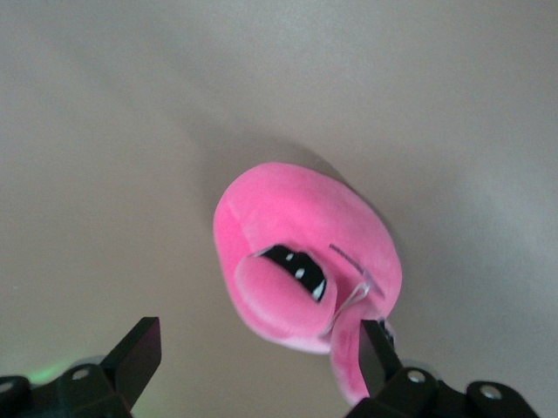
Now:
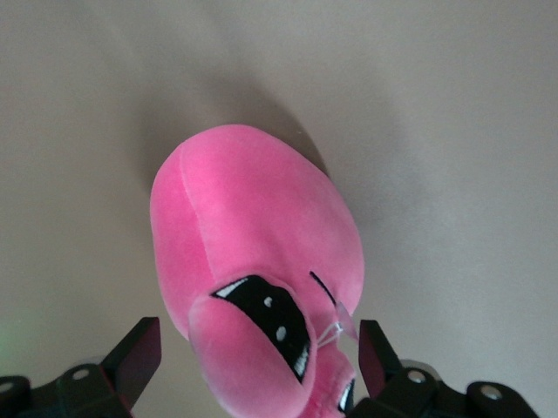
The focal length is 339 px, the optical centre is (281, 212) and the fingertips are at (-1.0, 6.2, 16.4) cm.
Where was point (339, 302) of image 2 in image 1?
[364, 269]
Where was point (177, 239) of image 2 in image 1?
[231, 247]
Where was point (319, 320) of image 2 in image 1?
[346, 282]
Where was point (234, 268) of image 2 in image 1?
[267, 244]
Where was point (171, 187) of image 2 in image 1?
[225, 212]
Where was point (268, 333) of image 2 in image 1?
[288, 271]
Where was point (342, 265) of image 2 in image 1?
[361, 240]
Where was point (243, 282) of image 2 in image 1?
[271, 248]
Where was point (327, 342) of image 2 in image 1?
[357, 300]
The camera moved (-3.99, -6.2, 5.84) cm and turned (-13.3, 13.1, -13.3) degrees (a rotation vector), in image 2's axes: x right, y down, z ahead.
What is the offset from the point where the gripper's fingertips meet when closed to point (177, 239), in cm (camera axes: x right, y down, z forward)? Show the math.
Same point in image 1: (231, 247)
Lens distortion: small
With the camera's turn undone = (231, 247) rotated by (13.3, -13.1, 13.3) degrees = (149, 145)
Shift in y = 145 - 239 = -94 px
Pixels from centre = 145 - 212 = -67 px
Depth = (focal length × move down - pixels from centre × move ahead) / shift = (339 × (-6.2) - (-67) × 5.84) / (-94) = (-2101.8 - (-391.28)) / (-94) = -1710.52 / (-94) = 18.2 cm
Right of the camera = (x - centre x) × depth / focal length = (177 - 281) × 18.2 / 339 = -5.6 cm
Down from the camera = (y - centre y) × depth / focal length = (239 - 212) × 18.2 / 339 = 1.4 cm
Offset = (right, down, depth) - fingertips = (-5.6, 1.4, 18.2) - (-1.0, 6.2, 16.4) = (-4.6, -4.8, 1.8) cm
Between the fingers? no
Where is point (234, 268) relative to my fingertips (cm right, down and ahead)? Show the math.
Same point in image 1: (267, 244)
Lens distortion: small
With the camera's turn undone = (267, 244) rotated by (13.3, -13.1, 13.3) degrees = (189, 151)
Shift in y = 151 - 268 = -117 px
Pixels from centre = 151 - 212 = -61 px
Depth = (focal length × move down - pixels from centre × move ahead) / shift = (339 × (-6.2) - (-61) × 5.84) / (-117) = (-2101.8 - (-356.24)) / (-117) = -1745.56 / (-117) = 14.9 cm
Right of the camera = (x - centre x) × depth / focal length = (234 - 281) × 14.9 / 339 = -2.1 cm
Down from the camera = (y - centre y) × depth / focal length = (268 - 212) × 14.9 / 339 = 2.5 cm
Offset = (right, down, depth) - fingertips = (-2.1, 2.5, 14.9) - (-1.0, 6.2, 16.4) = (-1.1, -3.7, -1.5) cm
Between the fingers? no
